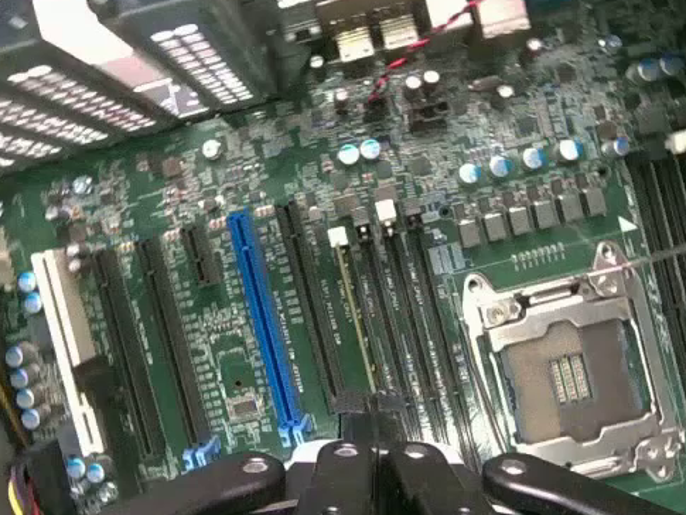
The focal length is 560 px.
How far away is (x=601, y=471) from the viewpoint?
0.24 metres

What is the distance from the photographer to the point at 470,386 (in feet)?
0.78

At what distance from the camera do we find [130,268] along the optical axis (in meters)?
0.24

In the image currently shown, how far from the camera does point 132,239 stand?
0.24 metres

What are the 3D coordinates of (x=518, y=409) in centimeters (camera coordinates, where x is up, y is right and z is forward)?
(-6.3, 7.3, 23.6)

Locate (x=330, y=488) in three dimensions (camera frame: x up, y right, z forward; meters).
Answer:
(-0.038, -0.002, 0.094)

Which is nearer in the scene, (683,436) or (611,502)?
(611,502)

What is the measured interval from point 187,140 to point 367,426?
15.6cm

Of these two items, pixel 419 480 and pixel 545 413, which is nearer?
pixel 419 480

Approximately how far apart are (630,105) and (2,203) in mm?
273

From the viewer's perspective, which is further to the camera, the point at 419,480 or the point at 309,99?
the point at 309,99

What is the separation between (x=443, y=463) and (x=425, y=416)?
137mm

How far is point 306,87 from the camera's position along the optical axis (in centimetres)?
23.3

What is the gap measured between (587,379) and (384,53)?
6.30 inches

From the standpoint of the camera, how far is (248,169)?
23.7cm

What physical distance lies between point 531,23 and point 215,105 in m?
0.14

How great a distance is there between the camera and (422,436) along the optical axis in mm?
238

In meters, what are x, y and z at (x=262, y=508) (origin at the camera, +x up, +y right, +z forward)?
(-0.043, -0.014, 0.096)

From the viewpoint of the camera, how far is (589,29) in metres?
0.23

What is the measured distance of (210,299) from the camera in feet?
0.79

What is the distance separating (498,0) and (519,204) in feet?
0.27
